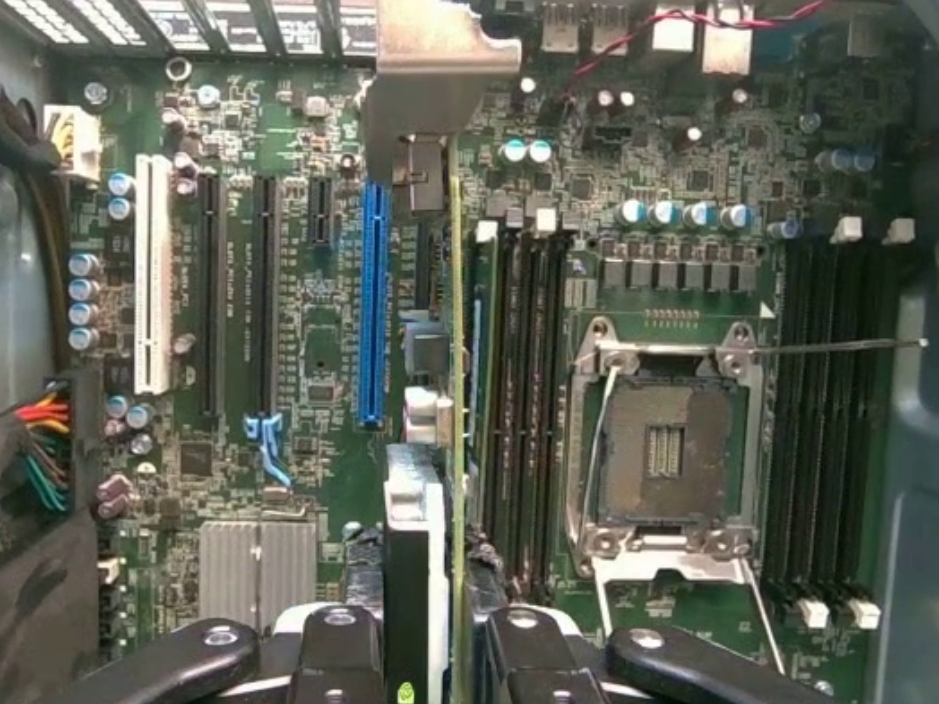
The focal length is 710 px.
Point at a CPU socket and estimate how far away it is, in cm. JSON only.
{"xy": [671, 448], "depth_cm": 27.6}
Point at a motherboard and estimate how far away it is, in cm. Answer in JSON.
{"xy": [298, 359], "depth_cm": 27.1}
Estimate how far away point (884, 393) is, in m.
0.28
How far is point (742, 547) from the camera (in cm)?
27.7
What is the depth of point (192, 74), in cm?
26.2
